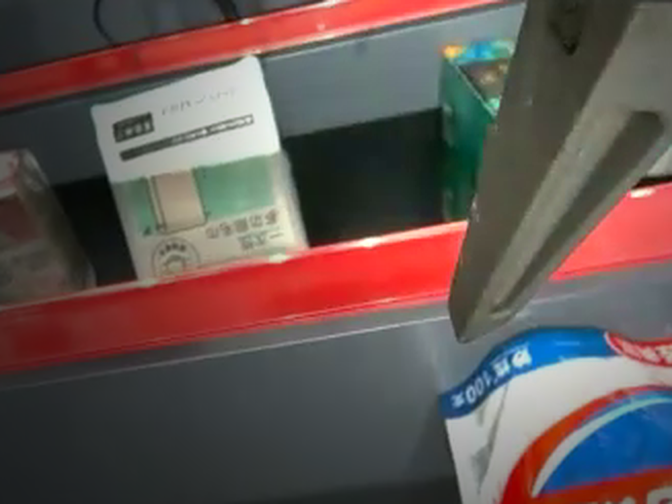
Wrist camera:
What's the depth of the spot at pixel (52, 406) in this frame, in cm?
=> 35.4cm
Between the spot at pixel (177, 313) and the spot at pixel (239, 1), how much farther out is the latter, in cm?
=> 67.6cm
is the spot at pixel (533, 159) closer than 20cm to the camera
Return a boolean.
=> True
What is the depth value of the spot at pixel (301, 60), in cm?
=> 68.6cm
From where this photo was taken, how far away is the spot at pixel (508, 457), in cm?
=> 33.0cm
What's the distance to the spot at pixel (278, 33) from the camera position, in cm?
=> 67.7cm
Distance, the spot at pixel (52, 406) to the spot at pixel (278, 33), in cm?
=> 45.2cm
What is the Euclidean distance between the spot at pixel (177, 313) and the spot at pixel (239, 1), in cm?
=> 79.2cm
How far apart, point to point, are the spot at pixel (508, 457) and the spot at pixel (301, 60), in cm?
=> 47.2cm
